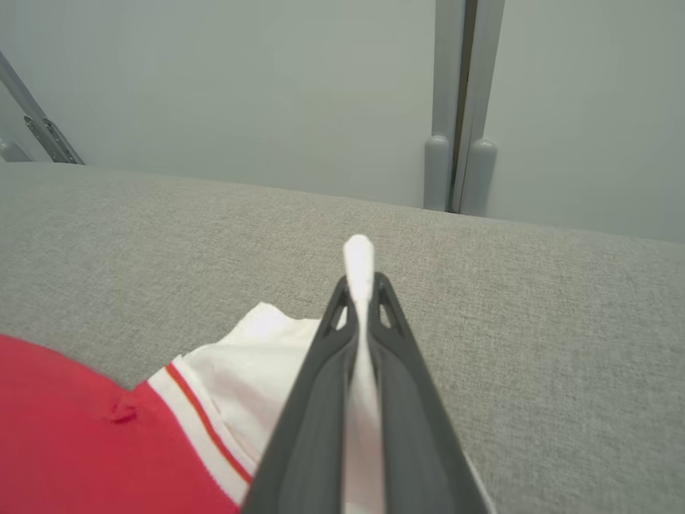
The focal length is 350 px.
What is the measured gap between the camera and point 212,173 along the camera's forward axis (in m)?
0.801

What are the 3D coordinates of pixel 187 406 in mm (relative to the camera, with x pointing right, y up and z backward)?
(-70, -68, -160)

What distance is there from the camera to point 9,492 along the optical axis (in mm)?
144

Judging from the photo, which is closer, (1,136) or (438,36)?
(438,36)

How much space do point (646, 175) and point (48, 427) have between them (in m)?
0.679

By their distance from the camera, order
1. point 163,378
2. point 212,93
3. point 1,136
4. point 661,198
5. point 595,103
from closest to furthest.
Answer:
1. point 163,378
2. point 595,103
3. point 661,198
4. point 212,93
5. point 1,136

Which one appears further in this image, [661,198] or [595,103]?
[661,198]

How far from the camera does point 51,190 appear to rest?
0.345m

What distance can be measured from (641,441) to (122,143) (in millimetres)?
1019

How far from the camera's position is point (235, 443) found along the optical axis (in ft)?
0.475

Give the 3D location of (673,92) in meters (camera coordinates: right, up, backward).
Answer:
(0.401, 0.200, -0.398)

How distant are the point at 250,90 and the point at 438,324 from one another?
0.585 metres

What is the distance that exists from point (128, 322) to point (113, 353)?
0.069 ft

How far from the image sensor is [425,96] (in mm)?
524

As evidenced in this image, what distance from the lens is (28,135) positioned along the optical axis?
889mm

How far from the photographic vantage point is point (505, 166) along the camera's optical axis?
55.0 cm

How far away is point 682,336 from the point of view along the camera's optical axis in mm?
170
